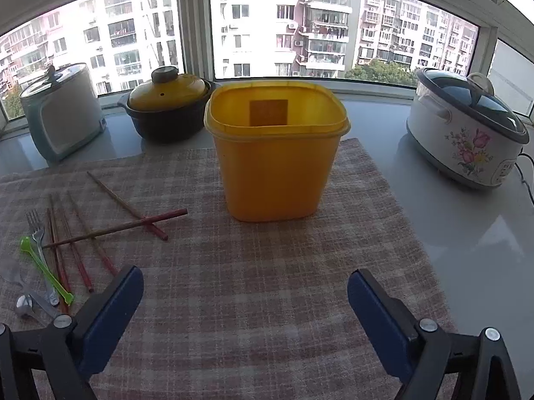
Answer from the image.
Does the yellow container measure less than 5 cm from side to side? No
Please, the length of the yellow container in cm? In real life, the yellow container is about 17.4 cm long.
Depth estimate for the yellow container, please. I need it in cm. The camera sees the yellow container at a depth of 24.0 cm.
